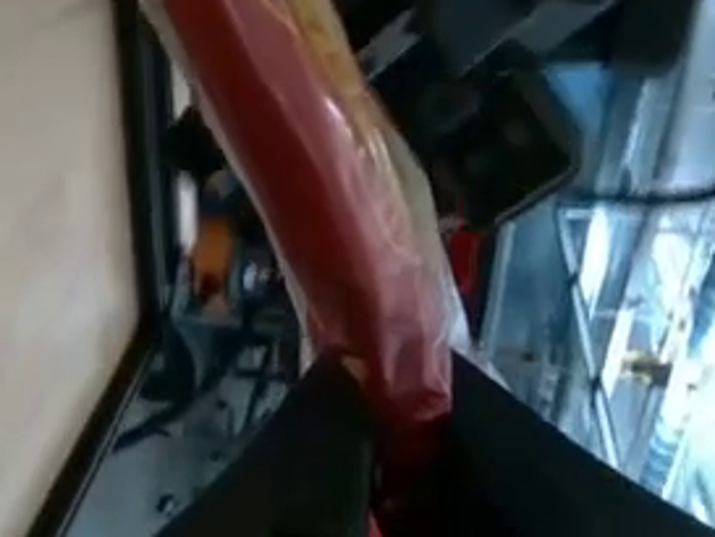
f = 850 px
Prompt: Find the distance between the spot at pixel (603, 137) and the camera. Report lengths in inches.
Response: Approximately 224 inches

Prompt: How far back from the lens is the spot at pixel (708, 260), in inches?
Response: Approximately 187 inches

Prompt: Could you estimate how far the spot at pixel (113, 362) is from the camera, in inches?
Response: Approximately 27 inches

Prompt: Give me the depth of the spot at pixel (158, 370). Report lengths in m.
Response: Approximately 0.75 metres

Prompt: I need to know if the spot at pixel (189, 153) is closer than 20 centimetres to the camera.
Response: No

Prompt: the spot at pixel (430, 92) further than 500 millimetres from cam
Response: No

